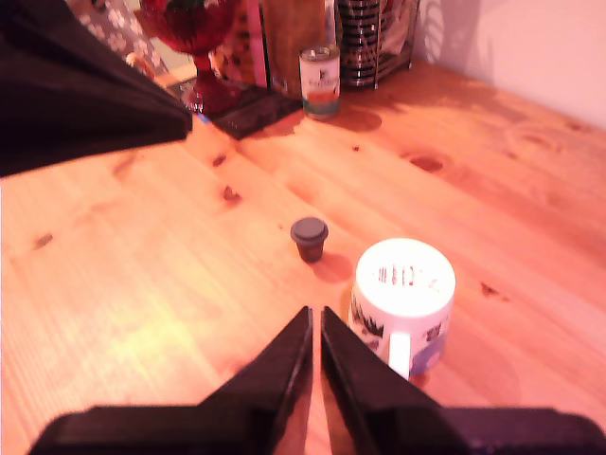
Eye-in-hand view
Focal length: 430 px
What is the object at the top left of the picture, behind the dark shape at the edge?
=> It is a red goblet-like dish with a stem and a foot.
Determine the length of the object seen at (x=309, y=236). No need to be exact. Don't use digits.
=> Two inches
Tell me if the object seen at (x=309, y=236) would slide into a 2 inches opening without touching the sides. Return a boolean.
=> True
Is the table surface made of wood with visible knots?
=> Yes, it is.
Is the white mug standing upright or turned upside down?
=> The mug is turned upside down.
